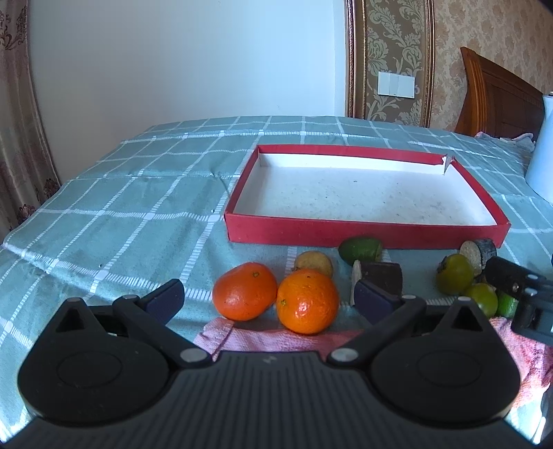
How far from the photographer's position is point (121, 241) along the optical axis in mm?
257

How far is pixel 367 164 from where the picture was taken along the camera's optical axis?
366 mm

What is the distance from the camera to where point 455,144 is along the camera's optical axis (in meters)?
0.496

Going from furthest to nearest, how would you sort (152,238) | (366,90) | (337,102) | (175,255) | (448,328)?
(337,102) → (366,90) → (152,238) → (175,255) → (448,328)

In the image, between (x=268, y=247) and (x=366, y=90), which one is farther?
(x=366, y=90)

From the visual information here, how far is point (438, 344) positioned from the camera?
55 millimetres

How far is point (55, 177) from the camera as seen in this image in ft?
2.728

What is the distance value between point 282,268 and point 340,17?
2.939ft

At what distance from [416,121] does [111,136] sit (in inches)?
48.18

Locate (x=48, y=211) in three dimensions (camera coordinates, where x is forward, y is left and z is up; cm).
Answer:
(32.6, 38.5, 1.2)

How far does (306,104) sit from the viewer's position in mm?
885

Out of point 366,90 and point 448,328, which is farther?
point 366,90

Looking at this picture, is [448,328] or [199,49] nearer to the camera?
[448,328]

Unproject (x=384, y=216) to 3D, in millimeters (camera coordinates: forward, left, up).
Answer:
(274, -131, 3)

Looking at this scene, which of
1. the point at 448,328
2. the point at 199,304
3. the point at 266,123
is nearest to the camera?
the point at 448,328

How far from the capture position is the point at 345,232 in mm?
219

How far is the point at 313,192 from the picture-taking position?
319mm

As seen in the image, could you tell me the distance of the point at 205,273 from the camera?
0.217m

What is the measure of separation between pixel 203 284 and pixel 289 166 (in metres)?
0.237

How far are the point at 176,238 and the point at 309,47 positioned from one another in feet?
2.770

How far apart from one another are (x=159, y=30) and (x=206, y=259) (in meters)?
0.875

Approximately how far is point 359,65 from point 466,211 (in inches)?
27.35

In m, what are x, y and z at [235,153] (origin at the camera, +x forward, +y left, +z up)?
(0.446, 0.059, 0.115)
